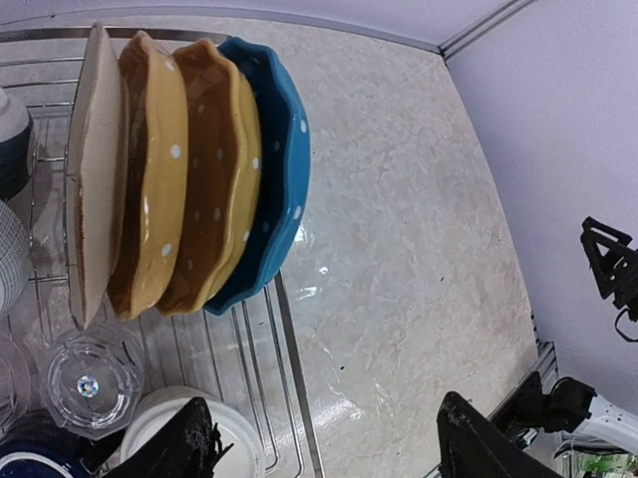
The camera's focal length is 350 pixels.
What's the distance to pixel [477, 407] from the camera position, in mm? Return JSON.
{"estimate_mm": 493}
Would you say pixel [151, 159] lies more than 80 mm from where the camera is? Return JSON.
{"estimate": true}
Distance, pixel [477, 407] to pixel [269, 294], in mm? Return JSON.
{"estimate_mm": 401}
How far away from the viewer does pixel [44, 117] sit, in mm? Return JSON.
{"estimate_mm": 269}
